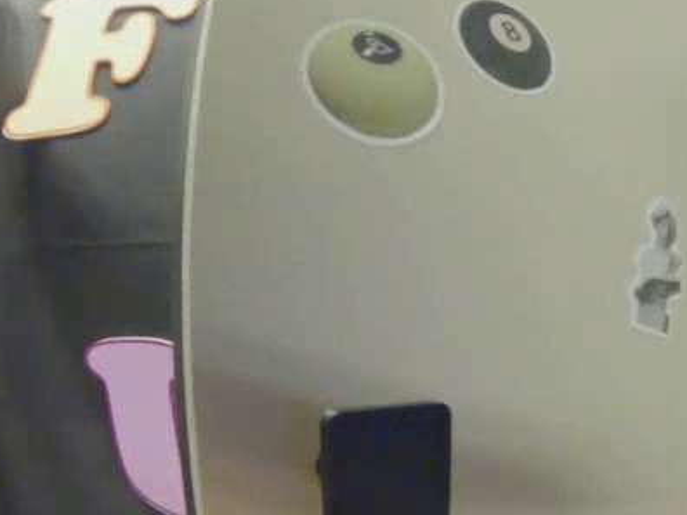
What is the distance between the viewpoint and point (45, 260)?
0.683 m

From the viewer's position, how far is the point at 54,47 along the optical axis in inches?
29.07

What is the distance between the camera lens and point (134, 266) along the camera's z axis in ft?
2.244

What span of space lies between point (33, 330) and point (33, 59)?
470mm

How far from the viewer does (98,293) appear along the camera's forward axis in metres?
0.678

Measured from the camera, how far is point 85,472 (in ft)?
2.092

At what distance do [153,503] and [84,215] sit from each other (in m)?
0.434

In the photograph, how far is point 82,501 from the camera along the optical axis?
630 mm

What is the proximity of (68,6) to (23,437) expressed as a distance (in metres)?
0.743

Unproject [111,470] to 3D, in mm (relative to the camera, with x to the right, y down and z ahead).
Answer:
(-306, 297, 640)

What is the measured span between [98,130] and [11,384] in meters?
0.401

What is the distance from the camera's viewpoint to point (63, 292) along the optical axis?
677 mm

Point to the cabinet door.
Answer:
(493, 283)

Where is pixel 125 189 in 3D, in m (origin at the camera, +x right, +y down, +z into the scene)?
(-0.281, -0.109, 0.700)

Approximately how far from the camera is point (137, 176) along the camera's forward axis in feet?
2.305
